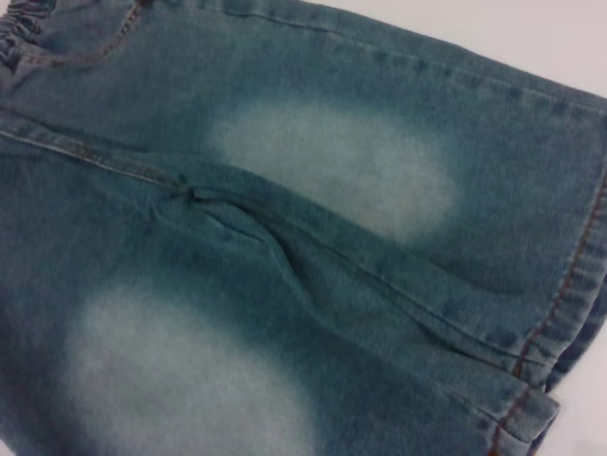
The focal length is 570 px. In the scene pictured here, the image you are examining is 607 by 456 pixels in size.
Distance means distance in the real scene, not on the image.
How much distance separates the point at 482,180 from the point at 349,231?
84 millimetres

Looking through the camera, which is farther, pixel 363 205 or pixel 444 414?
pixel 363 205

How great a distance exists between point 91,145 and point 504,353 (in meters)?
0.307

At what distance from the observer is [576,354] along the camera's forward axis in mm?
288

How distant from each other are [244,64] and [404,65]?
11.6 cm

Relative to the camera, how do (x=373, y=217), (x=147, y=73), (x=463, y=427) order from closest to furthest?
(x=463, y=427)
(x=373, y=217)
(x=147, y=73)

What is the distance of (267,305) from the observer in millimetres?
334

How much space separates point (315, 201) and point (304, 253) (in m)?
0.041

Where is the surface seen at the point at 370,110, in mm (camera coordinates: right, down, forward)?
(39, -77, 376)

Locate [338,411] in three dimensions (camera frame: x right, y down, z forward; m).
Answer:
(0.015, 0.096, 0.303)

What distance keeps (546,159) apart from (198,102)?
0.236 m

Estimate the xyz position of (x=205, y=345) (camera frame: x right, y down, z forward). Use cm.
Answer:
(-6.1, 6.8, 33.6)

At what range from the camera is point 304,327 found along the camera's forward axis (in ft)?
1.065

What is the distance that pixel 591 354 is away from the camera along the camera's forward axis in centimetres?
28.8

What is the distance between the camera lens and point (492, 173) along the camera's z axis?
0.337 m

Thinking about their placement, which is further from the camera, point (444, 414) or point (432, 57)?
point (432, 57)

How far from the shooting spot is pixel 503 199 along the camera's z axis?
0.329 metres

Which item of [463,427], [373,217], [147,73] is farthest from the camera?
[147,73]

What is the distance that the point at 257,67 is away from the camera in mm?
414

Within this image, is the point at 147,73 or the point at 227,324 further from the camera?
the point at 147,73

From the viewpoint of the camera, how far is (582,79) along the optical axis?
0.350 m

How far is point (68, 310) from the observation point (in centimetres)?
36.5

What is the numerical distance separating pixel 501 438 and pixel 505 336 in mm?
49
